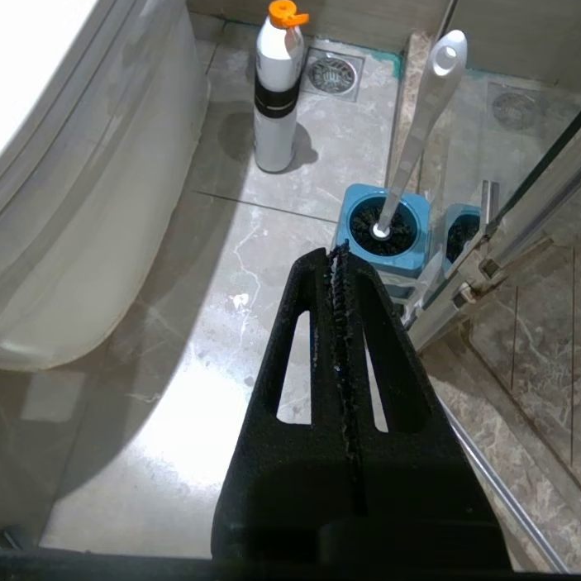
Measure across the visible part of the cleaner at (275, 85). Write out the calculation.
True size ≈ 5.6 cm
Endpoints: (253, 85), (300, 86)
Size in the image = sqrt((300 - 253)^2 + (86 - 85)^2) = 47 px
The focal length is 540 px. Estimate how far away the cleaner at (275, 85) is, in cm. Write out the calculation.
Distance = focal length * true size / size in the image = 540 * 5.6 / 47 = 64.3 cm
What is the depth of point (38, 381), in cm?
66.8
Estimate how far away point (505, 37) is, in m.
0.795
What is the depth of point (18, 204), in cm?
33.7
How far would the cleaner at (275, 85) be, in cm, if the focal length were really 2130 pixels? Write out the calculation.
Distance = focal length * true size / size in the image = 2130 * 5.6 / 47 = 253.8 cm
